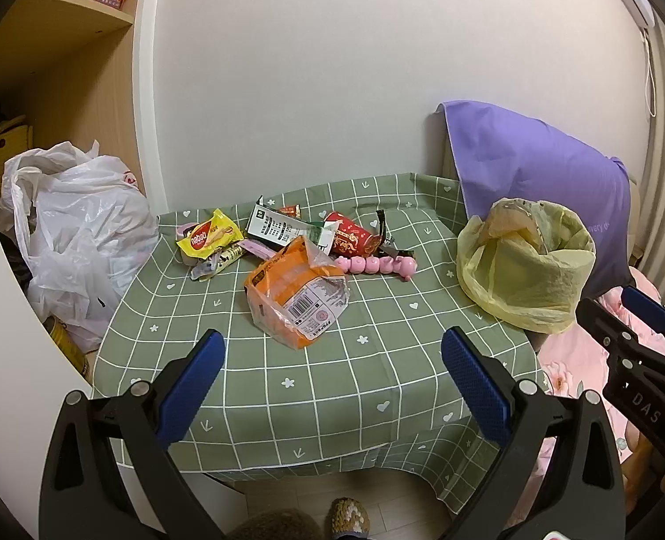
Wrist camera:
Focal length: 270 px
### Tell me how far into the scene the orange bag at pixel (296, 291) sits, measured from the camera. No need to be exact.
0.37 m

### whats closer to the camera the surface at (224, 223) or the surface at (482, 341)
The surface at (482, 341)

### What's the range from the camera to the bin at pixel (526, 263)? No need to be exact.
0.32 m

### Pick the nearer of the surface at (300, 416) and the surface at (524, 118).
The surface at (300, 416)

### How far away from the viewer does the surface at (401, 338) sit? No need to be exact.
0.34 m

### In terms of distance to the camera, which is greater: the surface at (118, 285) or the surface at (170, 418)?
The surface at (118, 285)

